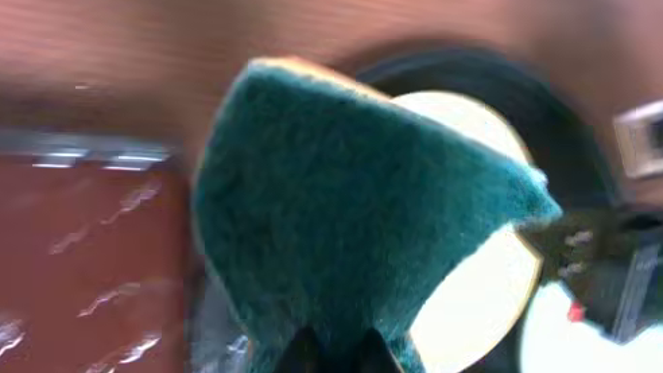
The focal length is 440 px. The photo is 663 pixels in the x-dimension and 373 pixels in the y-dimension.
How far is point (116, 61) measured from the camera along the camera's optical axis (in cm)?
23.1

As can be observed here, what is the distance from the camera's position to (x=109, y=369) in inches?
8.90

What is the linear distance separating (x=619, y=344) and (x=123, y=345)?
10.51 inches

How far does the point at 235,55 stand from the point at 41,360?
0.19m

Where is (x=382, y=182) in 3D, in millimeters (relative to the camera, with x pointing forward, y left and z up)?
(85, -10, 1)

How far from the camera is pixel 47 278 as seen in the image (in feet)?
0.71

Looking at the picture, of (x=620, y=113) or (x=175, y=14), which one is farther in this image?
(x=620, y=113)

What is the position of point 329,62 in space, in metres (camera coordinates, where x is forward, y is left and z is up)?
(0.277, 0.001, 0.078)

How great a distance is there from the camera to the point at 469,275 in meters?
0.31

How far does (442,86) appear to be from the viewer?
0.30 metres

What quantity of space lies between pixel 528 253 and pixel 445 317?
8.6 centimetres

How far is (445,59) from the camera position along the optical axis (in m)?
0.30

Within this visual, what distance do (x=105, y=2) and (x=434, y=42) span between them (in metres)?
0.20

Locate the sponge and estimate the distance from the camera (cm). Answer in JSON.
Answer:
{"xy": [348, 195], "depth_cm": 8.5}

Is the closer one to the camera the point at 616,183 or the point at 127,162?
the point at 127,162

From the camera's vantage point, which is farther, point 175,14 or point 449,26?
point 449,26

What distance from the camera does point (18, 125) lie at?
215 mm

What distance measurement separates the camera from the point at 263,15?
25.9 centimetres
